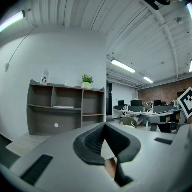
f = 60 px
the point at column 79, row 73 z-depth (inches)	28.0
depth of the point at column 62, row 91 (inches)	24.1
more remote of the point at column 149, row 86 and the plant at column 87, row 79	point at column 149, row 86
